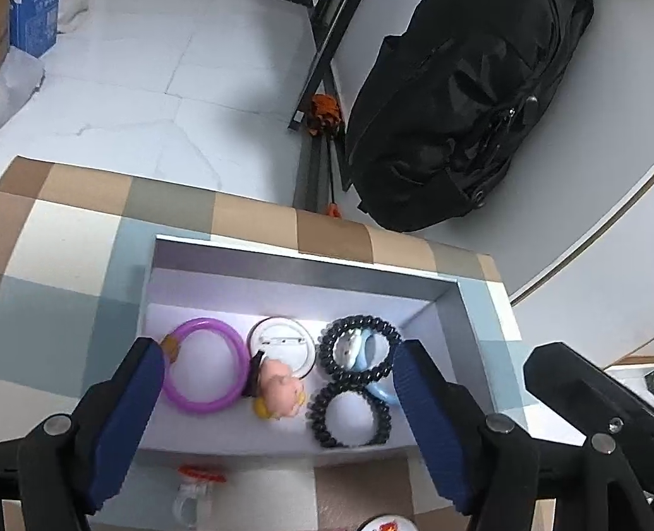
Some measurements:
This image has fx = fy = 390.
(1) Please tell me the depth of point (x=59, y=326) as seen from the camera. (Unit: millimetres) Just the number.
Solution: 172
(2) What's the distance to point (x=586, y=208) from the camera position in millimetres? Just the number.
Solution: 371
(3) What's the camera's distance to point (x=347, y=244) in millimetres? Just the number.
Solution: 304
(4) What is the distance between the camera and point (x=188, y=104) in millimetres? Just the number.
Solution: 990
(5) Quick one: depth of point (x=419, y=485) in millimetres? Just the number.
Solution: 211
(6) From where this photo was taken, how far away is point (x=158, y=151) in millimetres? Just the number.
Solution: 845
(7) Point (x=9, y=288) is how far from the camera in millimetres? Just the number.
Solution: 166
